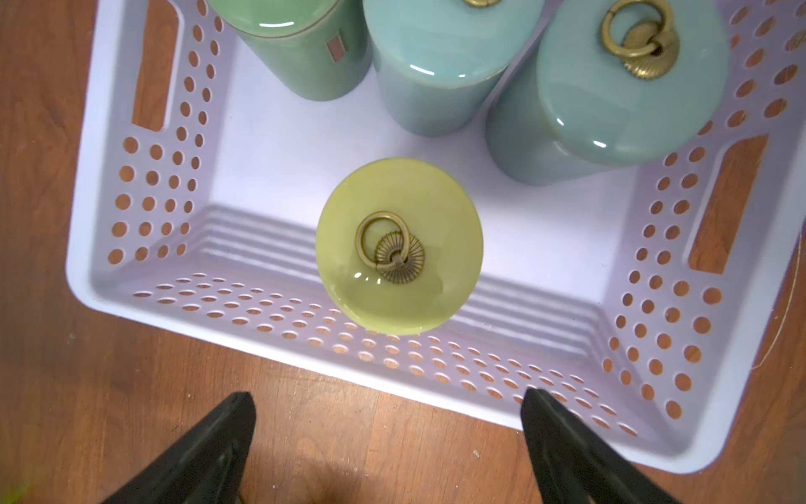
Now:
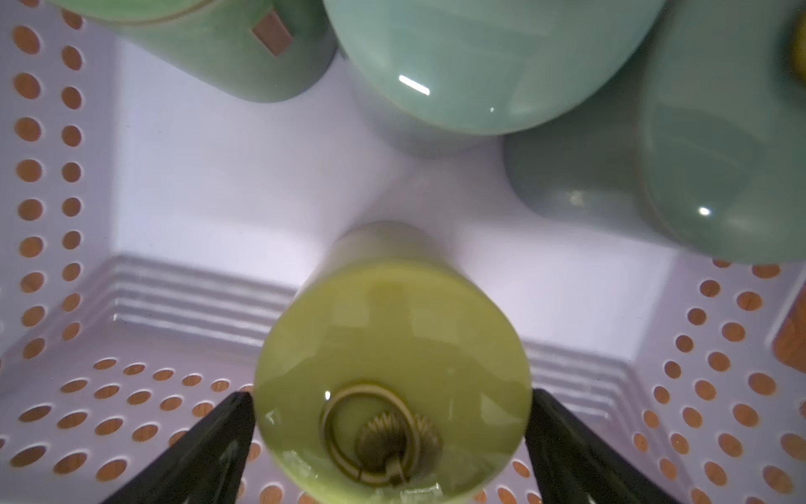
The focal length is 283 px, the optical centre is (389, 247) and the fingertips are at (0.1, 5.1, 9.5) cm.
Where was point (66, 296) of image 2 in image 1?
[183, 222]
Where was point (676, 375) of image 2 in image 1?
[629, 303]
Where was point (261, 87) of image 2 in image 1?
[319, 87]
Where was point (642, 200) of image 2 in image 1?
[561, 141]
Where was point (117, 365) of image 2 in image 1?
[206, 277]
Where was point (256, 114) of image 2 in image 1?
[312, 110]
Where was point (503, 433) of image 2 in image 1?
[463, 257]
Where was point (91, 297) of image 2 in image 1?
[194, 230]
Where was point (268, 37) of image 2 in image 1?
[333, 49]
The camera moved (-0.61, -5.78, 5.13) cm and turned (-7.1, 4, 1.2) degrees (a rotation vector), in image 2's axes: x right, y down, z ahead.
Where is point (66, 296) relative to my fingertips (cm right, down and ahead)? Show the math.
Match in image 1: (183, 222)
Lens distortion: small
Without the rotation = (183, 222) rotated by (7.1, -4, -1.2) degrees = (146, 189)
Disparity in y = 189 − 296 = -107 px
Pixels from centre = 189 − 247 = -58 px
Depth = (focal length × move down − pixels from centre × move ahead) ÷ disparity = (283 × (-5.78) − (-58) × 5.13) ÷ (-107) = (-1635.74 − (-297.54)) ÷ (-107) = -1338.2 ÷ (-107) = 12.5 cm
Right of the camera ≈ -14.3 cm
Down from the camera ≈ 2.0 cm
Offset = (right, down, depth) − fingertips = (-14.3, 2.0, 12.5) − (0.1, 5.1, 9.5) = (-14.4, -3.1, 3.0) cm
Between the fingers? no
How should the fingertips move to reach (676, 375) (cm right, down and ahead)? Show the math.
Match in image 1: (629, 303)
Lens distortion: small
Without the rotation = (629, 303) rotated by (7.1, -4, -1.2) degrees = (594, 261)
Disparity in y = 261 − 375 = -114 px
Pixels from centre = 261 − 247 = 14 px
Depth = (focal length × move down − pixels from centre × move ahead) ÷ disparity = (283 × (-5.78) − 14 × 5.13) ÷ (-114) = (-1635.74 − 71.82) ÷ (-114) = -1707.56 ÷ (-114) = 15.0 cm
Right of the camera ≈ 15.3 cm
Down from the camera ≈ 6.3 cm
Offset = (right, down, depth) − fingertips = (15.3, 6.3, 15.0) − (0.1, 5.1, 9.5) = (15.2, 1.2, 5.5) cm
Between the fingers? no
